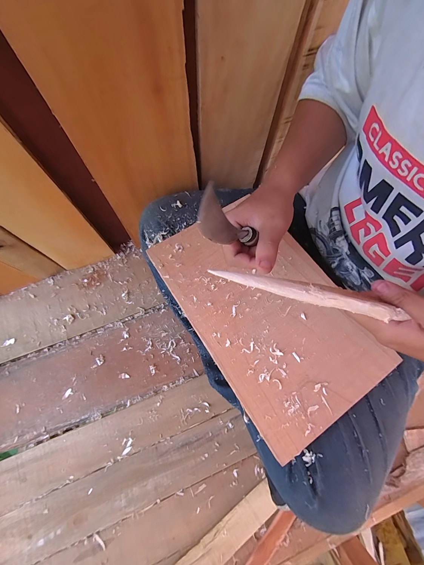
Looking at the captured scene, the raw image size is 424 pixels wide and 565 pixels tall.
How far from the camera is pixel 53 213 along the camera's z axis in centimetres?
40.3

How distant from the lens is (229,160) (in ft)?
1.514

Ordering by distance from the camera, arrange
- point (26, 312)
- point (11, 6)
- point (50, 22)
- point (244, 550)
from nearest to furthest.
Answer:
point (11, 6) < point (50, 22) < point (244, 550) < point (26, 312)

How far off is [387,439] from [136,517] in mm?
457

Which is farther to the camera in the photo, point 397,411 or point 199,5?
point 397,411

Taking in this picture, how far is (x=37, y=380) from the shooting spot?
0.521 m

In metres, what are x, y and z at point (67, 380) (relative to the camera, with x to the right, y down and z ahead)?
(-0.309, 0.210, 0.522)

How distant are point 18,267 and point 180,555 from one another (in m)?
0.620

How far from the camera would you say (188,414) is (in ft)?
1.666

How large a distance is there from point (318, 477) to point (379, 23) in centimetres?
45.4

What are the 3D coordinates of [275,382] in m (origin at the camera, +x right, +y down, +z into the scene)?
(0.081, 0.126, 0.309)

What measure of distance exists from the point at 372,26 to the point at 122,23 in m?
0.230

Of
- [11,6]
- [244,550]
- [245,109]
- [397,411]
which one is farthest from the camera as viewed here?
[244,550]

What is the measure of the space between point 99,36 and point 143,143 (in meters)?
0.124

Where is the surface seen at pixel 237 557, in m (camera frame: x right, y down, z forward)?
(0.045, 0.489, 0.434)

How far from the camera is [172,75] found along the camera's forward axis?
0.953 feet

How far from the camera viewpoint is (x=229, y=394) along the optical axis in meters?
0.459

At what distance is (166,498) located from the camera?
46.5 cm

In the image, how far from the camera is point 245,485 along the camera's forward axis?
472 mm

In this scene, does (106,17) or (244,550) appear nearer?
(106,17)

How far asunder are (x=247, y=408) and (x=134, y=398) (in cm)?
31.4

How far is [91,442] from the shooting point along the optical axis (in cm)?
48.5
